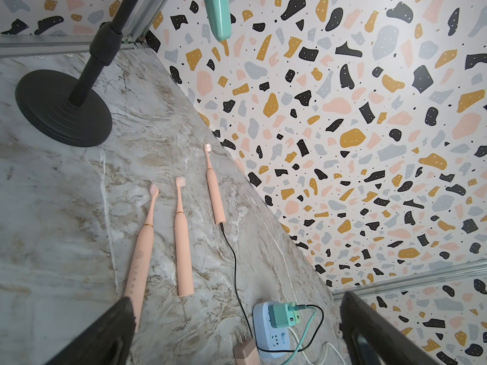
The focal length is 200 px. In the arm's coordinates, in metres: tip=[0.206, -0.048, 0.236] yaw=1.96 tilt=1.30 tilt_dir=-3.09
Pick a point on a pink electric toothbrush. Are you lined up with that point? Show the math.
Pink electric toothbrush: pixel (181, 228)
Going straight down, the gripper lands at: (61, 338)
Offset right in the image ≈ 0.109 m
Offset up in the image ≈ 0.158 m
Image right, in the arm's axes = (cos(yaw), sin(yaw)) = (cos(1.96), sin(1.96)) = (-0.379, 0.925)
Image up, in the arm's axes = (-sin(yaw), cos(yaw)) = (-0.925, -0.379)
Move = offset right × image right + offset up × image up = 0.109 × (-0.379, 0.925) + 0.158 × (-0.925, -0.379) = (-0.187, 0.041) m
Goal = tip + move = (0.206, -0.048) + (-0.187, 0.041) = (0.019, -0.007) m
Length of the move = √((-0.187)² + 0.041²) = 0.191 m
Lined up (within 0.02 m)? 0.191 ≥ 0.02, so no
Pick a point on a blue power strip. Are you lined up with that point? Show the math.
Blue power strip: pixel (273, 338)
Going straight down, the gripper lands at: (61, 338)
Offset right in the image ≈ 0.362 m
Offset up in the image ≈ 0.020 m
Image right, in the arm's axes = (cos(yaw), sin(yaw)) = (cos(1.96), sin(1.96)) = (-0.379, 0.925)
Image up, in the arm's axes = (-sin(yaw), cos(yaw)) = (-0.925, -0.379)
Move = offset right × image right + offset up × image up = 0.362 × (-0.379, 0.925) + 0.020 × (-0.925, -0.379) = (-0.156, 0.327) m
Goal = tip + move = (0.206, -0.048) + (-0.156, 0.327) = (0.050, 0.279) m
Length of the move = √((-0.156)² + 0.327²) = 0.362 m
Lined up (within 0.02 m)? 0.362 ≥ 0.02, so no
